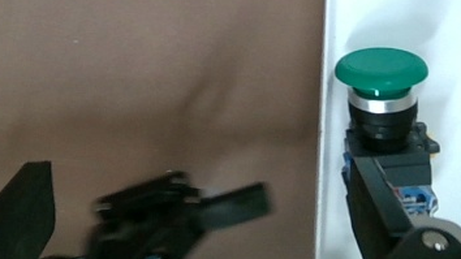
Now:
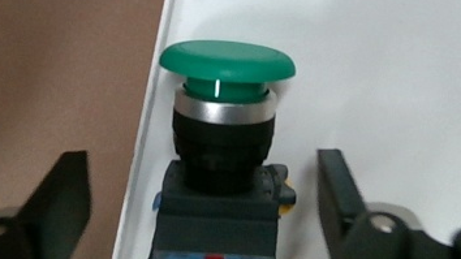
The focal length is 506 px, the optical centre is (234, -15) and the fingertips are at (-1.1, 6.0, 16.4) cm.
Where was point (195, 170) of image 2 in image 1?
[367, 139]
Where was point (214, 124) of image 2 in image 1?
[377, 113]
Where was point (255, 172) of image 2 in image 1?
[408, 135]
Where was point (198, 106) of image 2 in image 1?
[365, 102]
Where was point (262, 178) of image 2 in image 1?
[412, 136]
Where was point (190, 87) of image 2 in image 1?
[358, 90]
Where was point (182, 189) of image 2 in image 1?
[361, 150]
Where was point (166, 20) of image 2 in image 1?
[329, 38]
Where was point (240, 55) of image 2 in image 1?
[389, 68]
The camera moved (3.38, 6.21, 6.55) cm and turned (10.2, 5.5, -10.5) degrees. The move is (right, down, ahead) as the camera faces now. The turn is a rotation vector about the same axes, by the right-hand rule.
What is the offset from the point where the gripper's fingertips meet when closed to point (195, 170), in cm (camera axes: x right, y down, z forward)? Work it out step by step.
Same point in image 1: (367, 139)
Lens distortion: small
With the camera's turn undone = (367, 139) rotated by (-10.2, -5.5, 10.5) degrees = (284, 259)
Parallax in x = 284 - 195 = 89 px
Pixels from centre = 284 - 234 = 50 px
Depth = (focal length · move right - pixels from centre · move ahead) / parallax = (506 · 3.38 - 50 · 6.55) / 89 = (1710.28 - 327.5) / 89 = 1382.78 / 89 = 15.5 cm
Right of the camera = (x - centre x) · depth / focal length = (195 - 234) · 15.5 / 506 = -1.2 cm
Down from the camera = (y - centre y) · depth / focal length = (170 - (-15)) · 15.5 / 506 = 5.7 cm
From the fingertips = (right, down, depth) - fingertips = (-1.2, 5.7, 15.5) - (-1.1, 6.0, 16.4) = (-0.1, -0.3, -0.9) cm
Would closing now pinch that exact spot? yes
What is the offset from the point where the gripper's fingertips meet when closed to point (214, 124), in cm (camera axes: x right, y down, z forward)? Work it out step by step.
Same point in image 1: (377, 113)
Lens distortion: small
With the camera's turn undone = (377, 113) rotated by (-10.2, -5.5, 10.5) degrees = (299, 232)
Parallax in y = 232 - 124 = 108 px
Pixels from centre = 232 - (-15) = 247 px
Depth = (focal length · move down - pixels from centre · move ahead) / parallax = (506 · 6.21 - 247 · 6.55) / 108 = (3142.26 - 1617.85) / 108 = 1524.41 / 108 = 14.1 cm
Right of the camera = (x - centre x) · depth / focal length = (214 - 234) · 14.1 / 506 = -0.6 cm
Down from the camera = (y - centre y) · depth / focal length = (124 - (-15)) · 14.1 / 506 = 3.9 cm
From the fingertips = (right, down, depth) - fingertips = (-0.6, 3.9, 14.1) - (-1.1, 6.0, 16.4) = (0.5, -2.1, -2.3) cm
Would closing now pinch that exact spot? no
